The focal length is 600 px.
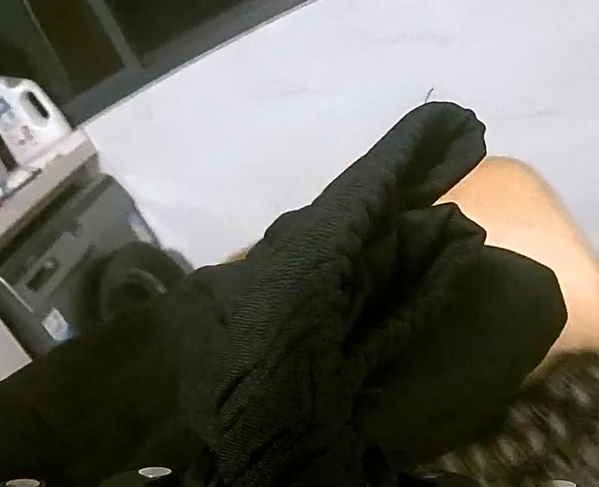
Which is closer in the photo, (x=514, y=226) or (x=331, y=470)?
(x=331, y=470)

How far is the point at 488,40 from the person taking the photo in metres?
1.48

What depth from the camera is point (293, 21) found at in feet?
5.07

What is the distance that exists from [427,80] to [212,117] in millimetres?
605

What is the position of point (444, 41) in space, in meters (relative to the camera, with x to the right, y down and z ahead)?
(0.376, -0.535, 1.503)

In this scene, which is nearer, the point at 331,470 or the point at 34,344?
the point at 331,470

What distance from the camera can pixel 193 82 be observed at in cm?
166.3

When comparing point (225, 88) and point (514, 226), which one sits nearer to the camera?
point (514, 226)

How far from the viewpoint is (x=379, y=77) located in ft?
5.18

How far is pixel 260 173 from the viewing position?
5.743ft

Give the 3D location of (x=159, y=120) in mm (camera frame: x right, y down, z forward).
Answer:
(-406, -363, 1725)

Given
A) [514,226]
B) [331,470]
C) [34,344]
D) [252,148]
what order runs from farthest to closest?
[252,148] → [34,344] → [514,226] → [331,470]

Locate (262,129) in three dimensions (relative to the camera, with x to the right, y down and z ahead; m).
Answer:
(-0.104, -0.321, 1.694)

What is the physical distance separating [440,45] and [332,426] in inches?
61.46

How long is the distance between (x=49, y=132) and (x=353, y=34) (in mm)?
965

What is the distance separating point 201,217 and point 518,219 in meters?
1.35

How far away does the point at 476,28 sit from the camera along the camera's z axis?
147.0 cm

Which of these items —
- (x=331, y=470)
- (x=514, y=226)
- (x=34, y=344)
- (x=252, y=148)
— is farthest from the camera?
(x=252, y=148)

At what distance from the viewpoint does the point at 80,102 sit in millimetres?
1793

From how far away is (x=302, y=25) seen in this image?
1.55 meters

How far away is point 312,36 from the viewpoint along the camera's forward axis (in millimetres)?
1556

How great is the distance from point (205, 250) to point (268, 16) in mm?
741

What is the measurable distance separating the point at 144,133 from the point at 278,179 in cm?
42.3
